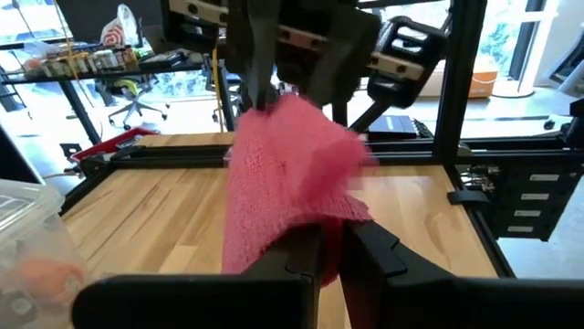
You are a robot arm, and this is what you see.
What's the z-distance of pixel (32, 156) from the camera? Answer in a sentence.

Pixel (32, 156) lies at roughly 285 cm from the camera.

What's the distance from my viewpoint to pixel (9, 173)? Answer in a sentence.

Along the camera's viewing axis, pixel (9, 173) is 139 cm out.

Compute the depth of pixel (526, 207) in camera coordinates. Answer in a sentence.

In camera coordinates, pixel (526, 207) has a depth of 58 cm.

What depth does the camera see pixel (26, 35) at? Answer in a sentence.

The distance between the lens and pixel (26, 35) is 304 cm.

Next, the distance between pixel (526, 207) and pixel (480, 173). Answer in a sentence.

The distance separating pixel (526, 207) and pixel (480, 173) is roughly 12 cm.

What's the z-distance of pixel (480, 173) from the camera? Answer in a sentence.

The camera's distance to pixel (480, 173) comes out to 57 cm.

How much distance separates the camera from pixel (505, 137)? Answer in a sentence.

Pixel (505, 137) lies at roughly 59 cm from the camera.

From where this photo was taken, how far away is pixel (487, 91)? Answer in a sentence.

From the lens, pixel (487, 91) is about 270 cm away.

